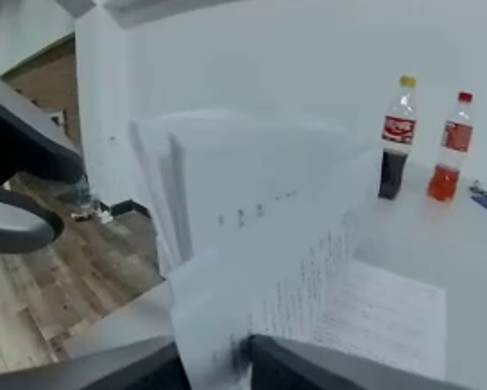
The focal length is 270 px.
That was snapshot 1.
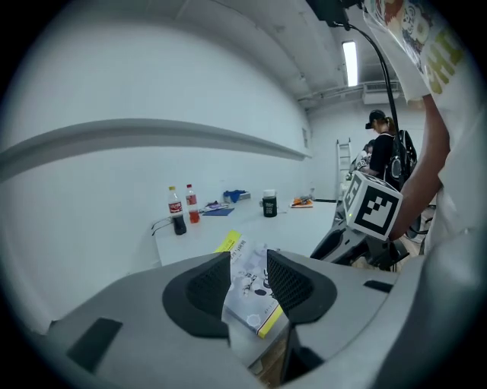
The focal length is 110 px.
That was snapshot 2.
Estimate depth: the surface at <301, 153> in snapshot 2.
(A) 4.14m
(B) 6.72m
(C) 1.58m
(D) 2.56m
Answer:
D
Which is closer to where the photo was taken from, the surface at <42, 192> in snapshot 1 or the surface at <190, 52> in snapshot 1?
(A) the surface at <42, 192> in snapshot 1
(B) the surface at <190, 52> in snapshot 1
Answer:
B
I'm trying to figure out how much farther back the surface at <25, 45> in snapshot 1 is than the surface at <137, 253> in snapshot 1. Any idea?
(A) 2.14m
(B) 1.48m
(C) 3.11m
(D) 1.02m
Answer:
D
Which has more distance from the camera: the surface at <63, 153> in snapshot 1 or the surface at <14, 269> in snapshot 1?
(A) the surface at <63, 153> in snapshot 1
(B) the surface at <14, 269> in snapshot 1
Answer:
B
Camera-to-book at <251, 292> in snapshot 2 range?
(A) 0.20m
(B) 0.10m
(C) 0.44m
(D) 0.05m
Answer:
A
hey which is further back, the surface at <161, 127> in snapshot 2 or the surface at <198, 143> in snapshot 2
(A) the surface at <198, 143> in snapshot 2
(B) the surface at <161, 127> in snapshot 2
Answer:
A
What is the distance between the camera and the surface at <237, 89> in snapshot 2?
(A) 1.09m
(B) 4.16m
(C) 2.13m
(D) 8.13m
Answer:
A
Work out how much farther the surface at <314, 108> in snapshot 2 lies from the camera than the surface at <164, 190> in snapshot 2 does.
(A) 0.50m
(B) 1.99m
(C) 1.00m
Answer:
B
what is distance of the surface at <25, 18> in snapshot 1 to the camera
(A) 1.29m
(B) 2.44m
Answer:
B
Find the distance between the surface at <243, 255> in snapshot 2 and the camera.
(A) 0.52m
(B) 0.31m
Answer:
B
